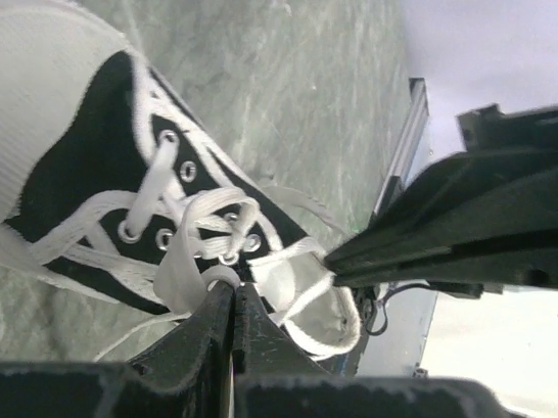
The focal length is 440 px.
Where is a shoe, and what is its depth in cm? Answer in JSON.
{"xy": [12, 124], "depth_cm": 12.2}
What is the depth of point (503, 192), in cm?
15.5
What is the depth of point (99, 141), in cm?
14.8
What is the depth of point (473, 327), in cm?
167.9
